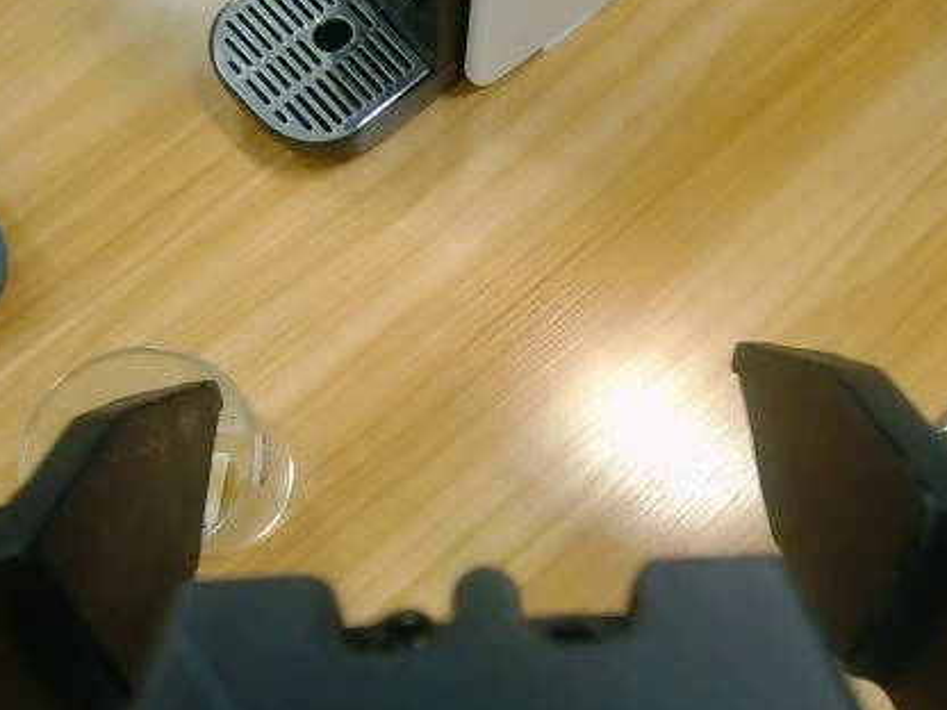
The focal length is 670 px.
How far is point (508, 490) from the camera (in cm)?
30.5
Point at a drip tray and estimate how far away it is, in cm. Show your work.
Position in the image: (306, 53)
Endpoints: (257, 118), (372, 4)
Apparent size = √((372 − 257)² + (118 − 4)²) = 162 px
Real size ≈ 7.5 cm
Distance from the camera = focal length × real size / apparent size = 670 × 7.5 / 162 = 31.0 cm
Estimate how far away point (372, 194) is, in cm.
32.1
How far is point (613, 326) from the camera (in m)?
0.32
